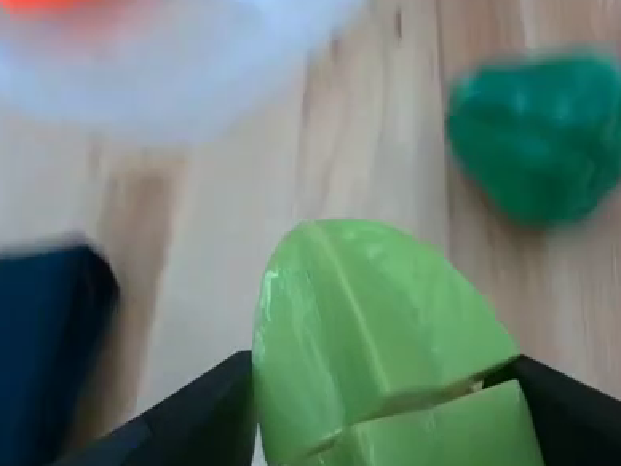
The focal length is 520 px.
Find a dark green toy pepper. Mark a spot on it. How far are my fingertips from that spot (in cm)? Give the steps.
Where the fingertips would meet: pixel (369, 372), depth: about 11.0 cm
Dark green toy pepper: pixel (541, 114), depth: about 14.0 cm
Forward = object depth - fingertip depth = 14.0 - 11.0 = 3.0 cm
Right of the fingertips: about 5.0 cm
Down from the fingertips: about -6.5 cm
Distance = sqrt(forward^2 + right^2 + down^2) = sqrt(3.0^2 + 5.0^2 + (-6.5)^2) = 8.7 cm
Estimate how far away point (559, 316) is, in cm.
15.5
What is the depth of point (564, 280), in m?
0.160
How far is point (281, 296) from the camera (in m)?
0.098
